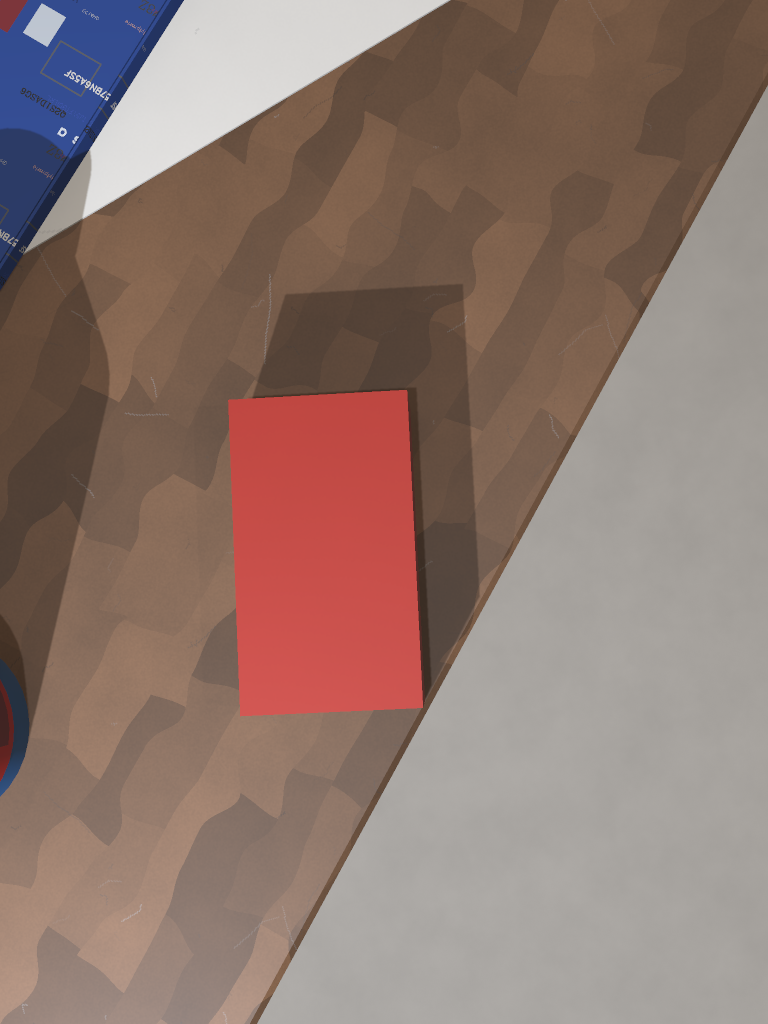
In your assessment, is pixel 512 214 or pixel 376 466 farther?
pixel 512 214

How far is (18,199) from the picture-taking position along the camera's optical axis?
415 millimetres

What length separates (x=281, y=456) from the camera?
14.98 inches

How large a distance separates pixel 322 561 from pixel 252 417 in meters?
0.05

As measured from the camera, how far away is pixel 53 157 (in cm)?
41.6

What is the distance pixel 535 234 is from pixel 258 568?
140 millimetres

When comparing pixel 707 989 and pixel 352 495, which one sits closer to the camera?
pixel 352 495

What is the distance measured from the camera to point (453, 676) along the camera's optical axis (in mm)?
1321

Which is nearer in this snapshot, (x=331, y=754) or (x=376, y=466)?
(x=376, y=466)

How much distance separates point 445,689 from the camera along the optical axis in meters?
1.32

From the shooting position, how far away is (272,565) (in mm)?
378

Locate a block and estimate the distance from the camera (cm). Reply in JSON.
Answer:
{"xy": [325, 553], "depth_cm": 37.8}

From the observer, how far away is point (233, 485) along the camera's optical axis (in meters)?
0.38

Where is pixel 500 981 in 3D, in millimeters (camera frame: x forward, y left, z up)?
(1293, -115, -464)

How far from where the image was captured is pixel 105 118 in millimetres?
424

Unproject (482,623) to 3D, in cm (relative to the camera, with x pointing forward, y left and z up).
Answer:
(132.4, -10.0, -11.3)

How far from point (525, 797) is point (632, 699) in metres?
0.14

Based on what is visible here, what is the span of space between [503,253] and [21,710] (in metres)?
0.21
